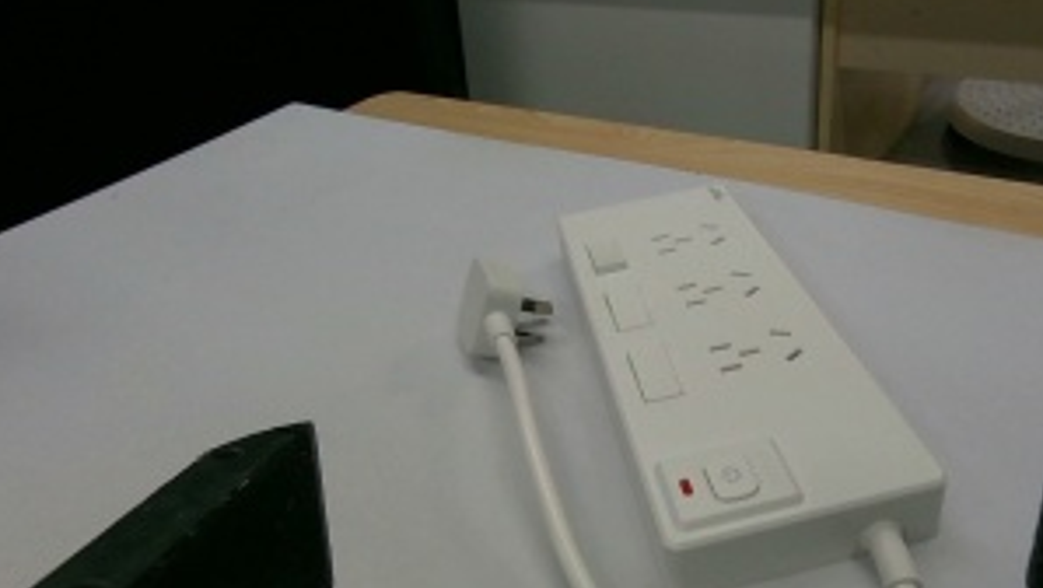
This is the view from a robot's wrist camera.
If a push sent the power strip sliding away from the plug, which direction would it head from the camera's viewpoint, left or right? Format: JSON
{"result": "right"}
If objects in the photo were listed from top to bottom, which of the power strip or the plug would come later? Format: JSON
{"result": "the power strip"}
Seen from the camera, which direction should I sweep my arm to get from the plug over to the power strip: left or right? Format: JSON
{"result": "right"}
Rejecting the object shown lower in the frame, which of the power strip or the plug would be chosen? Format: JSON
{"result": "the plug"}
